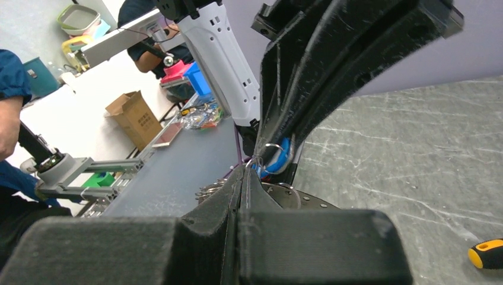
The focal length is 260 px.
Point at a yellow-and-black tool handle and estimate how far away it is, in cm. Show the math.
Location: (486, 252)
Edge pixels: (485, 241), (485, 268)
Size in the image = 268 − 241 = 27 px
Real size ≈ 2.8 cm
Depth = focal length × real size / size in the image = 260 × 2.8 / 27 = 27.0 cm
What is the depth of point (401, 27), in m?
0.116
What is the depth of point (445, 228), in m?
0.345
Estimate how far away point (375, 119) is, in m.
0.575
